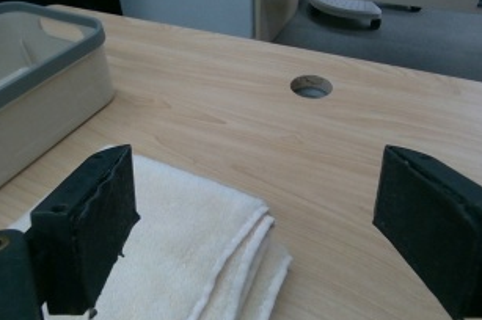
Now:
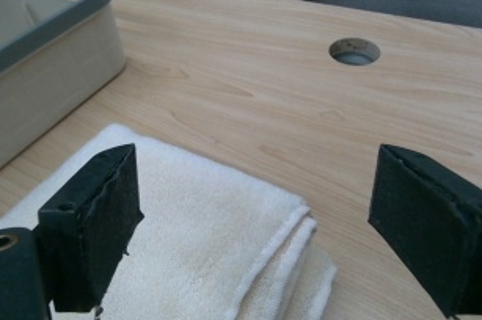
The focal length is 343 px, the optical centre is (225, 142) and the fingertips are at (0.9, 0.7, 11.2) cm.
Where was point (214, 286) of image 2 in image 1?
[194, 270]
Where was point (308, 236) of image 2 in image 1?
[267, 229]
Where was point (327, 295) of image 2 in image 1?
[283, 276]
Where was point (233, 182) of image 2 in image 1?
[209, 189]
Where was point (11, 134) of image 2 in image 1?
[14, 155]
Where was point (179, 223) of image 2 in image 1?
[166, 222]
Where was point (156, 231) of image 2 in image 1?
[147, 229]
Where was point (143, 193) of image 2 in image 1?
[138, 197]
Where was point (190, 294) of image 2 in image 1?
[176, 275]
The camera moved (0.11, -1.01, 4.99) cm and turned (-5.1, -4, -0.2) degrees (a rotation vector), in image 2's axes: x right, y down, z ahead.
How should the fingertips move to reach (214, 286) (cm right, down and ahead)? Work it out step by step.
Same point in image 1: (194, 270)
Lens distortion: small
With the camera's turn undone = (194, 270) rotated by (5.1, 4, 0.2) degrees = (218, 236)
Disparity in y = 236 - 286 = -50 px
Pixels from centre = 236 - 142 = 94 px
Depth = (focal length * move down - pixels from centre * move ahead) / disparity = (343 * (-1.01) - 94 * 4.99) / (-50) = (-346.43 - 469.06) / (-50) = -815.49 / (-50) = 16.3 cm
Right of the camera = (x - centre x) * depth / focal length = (214 - 225) * 16.3 / 343 = -0.5 cm
Down from the camera = (y - centre y) * depth / focal length = (286 - 142) * 16.3 / 343 = 6.8 cm
From the fingertips = (right, down, depth) - fingertips = (-0.5, 6.8, 16.3) - (0.9, 0.7, 11.2) = (-1.4, 6.1, 5.1) cm
Between the fingers? no
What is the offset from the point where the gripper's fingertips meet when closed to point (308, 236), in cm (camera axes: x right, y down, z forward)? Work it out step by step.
Same point in image 1: (267, 229)
Lens distortion: small
With the camera's turn undone = (267, 229) rotated by (5.1, 4, 0.2) degrees = (290, 198)
Disparity in y = 198 - 236 = -38 px
Pixels from centre = 198 - 142 = 56 px
Depth = (focal length * move down - pixels from centre * move ahead) / disparity = (343 * (-1.01) - 56 * 4.99) / (-38) = (-346.43 - 279.44) / (-38) = -625.87 / (-38) = 16.5 cm
Right of the camera = (x - centre x) * depth / focal length = (308 - 225) * 16.5 / 343 = 4.0 cm
Down from the camera = (y - centre y) * depth / focal length = (236 - 142) * 16.5 / 343 = 4.5 cm
From the fingertips = (right, down, depth) - fingertips = (4.0, 4.5, 16.5) - (0.9, 0.7, 11.2) = (3.1, 3.8, 5.3) cm
Between the fingers? no
